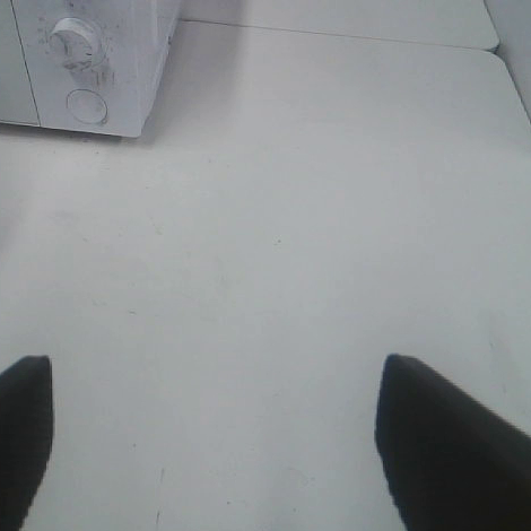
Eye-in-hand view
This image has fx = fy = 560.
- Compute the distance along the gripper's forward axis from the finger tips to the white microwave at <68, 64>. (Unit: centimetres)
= 36.9
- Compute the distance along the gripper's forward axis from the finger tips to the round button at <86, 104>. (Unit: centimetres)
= 40.7
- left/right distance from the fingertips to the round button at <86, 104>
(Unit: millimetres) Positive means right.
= -106
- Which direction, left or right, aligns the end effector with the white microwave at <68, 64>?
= left
